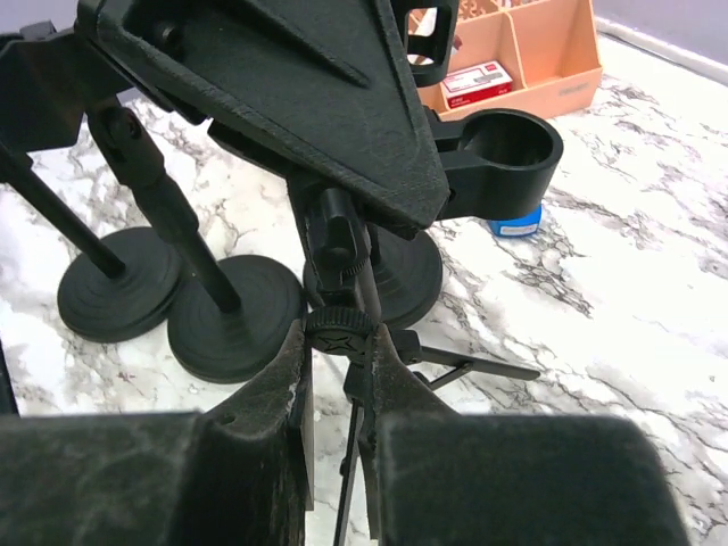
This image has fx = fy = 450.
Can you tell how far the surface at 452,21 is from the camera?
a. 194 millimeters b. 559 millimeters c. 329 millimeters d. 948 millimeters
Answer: a
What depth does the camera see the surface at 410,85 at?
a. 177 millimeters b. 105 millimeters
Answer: b
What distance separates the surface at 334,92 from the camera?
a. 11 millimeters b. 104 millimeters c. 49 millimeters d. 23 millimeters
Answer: b
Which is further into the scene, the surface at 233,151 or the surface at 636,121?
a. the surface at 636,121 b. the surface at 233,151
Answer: a
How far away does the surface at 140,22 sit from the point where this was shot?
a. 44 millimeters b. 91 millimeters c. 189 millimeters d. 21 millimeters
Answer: b
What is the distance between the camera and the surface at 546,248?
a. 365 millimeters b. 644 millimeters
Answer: a
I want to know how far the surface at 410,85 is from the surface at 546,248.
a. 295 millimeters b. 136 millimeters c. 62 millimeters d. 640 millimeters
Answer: a
